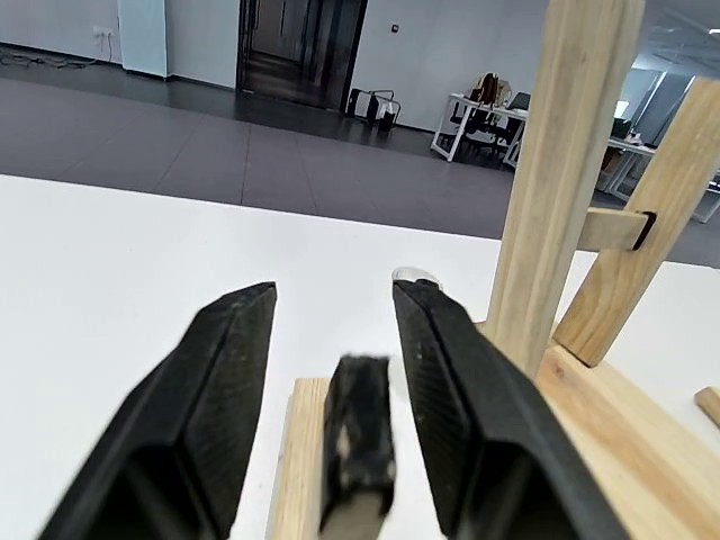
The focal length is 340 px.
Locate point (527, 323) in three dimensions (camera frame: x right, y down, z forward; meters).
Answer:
(0.110, 0.025, 0.219)

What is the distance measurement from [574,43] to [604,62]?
1.7cm

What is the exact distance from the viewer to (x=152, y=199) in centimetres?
40.4

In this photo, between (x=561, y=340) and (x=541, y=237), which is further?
(x=561, y=340)

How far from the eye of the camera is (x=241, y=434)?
0.239 ft

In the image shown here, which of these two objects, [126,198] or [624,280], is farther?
[126,198]

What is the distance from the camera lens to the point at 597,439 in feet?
0.751

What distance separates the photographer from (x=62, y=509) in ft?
0.145

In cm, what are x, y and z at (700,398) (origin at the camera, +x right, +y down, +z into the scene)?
(34.3, 11.4, 33.6)

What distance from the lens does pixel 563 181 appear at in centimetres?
17.9

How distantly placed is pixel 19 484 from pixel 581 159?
0.306 metres

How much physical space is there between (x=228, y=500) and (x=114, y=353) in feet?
0.667

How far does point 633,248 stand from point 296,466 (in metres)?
0.288

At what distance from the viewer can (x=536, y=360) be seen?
0.231 m

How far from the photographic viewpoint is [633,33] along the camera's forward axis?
0.474 ft

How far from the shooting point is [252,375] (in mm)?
80

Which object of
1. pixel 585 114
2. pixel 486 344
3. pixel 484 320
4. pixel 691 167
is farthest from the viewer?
pixel 484 320
